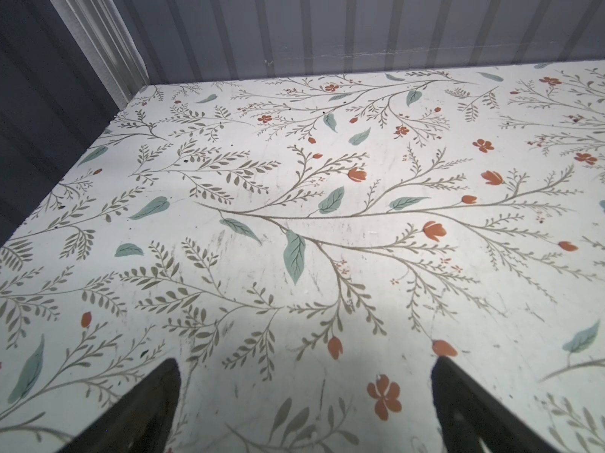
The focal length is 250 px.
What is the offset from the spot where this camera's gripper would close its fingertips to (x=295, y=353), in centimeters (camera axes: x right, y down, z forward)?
(-0.4, 1.5, 4.6)

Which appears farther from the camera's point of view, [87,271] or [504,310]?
[87,271]

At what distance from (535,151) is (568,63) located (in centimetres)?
18.2

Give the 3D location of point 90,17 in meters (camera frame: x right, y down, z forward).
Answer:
(-0.264, -0.245, 0.320)

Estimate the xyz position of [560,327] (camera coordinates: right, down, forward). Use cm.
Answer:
(13.9, 5.1, 13.5)

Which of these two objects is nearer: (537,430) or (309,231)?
(537,430)

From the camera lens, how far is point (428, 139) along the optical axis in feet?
0.776

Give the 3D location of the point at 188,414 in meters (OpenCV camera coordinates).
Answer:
(-0.057, 0.088, 0.128)

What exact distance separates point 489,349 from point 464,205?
9.6 cm

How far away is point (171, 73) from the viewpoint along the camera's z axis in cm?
39.4

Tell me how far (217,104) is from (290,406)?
0.992 ft

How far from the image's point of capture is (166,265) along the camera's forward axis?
0.181m

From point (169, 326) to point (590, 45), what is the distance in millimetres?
555

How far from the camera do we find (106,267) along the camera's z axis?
18.5 cm

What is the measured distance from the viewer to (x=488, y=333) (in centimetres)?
13.7

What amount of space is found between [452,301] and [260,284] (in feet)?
0.382

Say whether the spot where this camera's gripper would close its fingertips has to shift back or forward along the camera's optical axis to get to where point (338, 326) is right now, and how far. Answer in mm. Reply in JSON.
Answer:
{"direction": "forward", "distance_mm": 52}

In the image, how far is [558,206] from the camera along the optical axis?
7.11 inches

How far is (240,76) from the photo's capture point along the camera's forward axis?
0.390 metres

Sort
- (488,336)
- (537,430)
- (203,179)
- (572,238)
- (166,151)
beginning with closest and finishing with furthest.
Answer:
(537,430) < (488,336) < (572,238) < (203,179) < (166,151)

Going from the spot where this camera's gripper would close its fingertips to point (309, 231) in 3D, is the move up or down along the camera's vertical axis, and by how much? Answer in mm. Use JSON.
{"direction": "up", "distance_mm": 47}

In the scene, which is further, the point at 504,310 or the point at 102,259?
the point at 102,259

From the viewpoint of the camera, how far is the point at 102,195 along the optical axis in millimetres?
230

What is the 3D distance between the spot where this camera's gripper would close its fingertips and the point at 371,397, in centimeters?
5.4

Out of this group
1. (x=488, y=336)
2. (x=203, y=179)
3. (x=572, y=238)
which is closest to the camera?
(x=488, y=336)

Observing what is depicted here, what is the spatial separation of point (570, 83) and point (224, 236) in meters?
0.384

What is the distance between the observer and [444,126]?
0.245 meters
